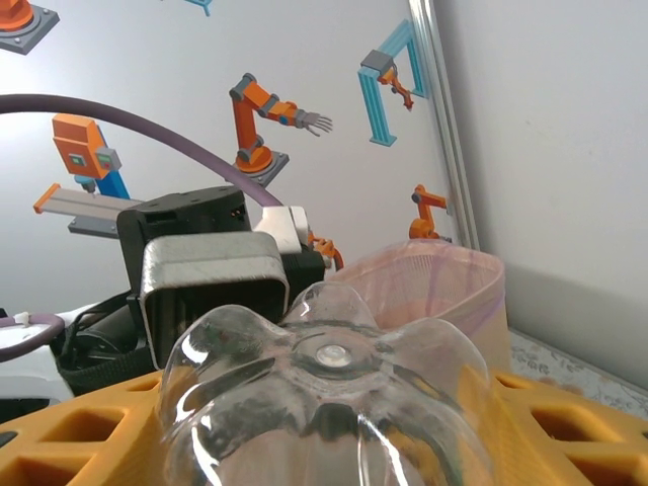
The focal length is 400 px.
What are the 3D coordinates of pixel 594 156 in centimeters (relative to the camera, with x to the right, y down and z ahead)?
(42.4, -13.5, 62.1)

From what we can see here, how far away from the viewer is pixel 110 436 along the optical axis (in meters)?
0.06

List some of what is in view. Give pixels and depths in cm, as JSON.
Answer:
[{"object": "bin", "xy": [430, 295], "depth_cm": 69.1}]

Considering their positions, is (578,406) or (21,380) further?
(21,380)

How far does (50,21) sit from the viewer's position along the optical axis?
573 millimetres

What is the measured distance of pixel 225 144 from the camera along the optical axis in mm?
700

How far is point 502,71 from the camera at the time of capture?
731 millimetres

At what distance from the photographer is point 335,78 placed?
2.462 ft

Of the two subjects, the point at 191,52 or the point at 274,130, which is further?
the point at 274,130

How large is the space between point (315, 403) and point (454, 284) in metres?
0.62

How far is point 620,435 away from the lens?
0.06m

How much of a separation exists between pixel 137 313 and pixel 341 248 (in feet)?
2.00

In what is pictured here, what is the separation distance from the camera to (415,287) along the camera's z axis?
0.70 metres

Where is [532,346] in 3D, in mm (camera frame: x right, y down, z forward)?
(425, 215, 813)

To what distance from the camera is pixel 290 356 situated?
7.2 centimetres

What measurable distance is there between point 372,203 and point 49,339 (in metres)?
0.66

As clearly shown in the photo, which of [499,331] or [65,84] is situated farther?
[65,84]

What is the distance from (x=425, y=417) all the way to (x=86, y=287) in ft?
2.17
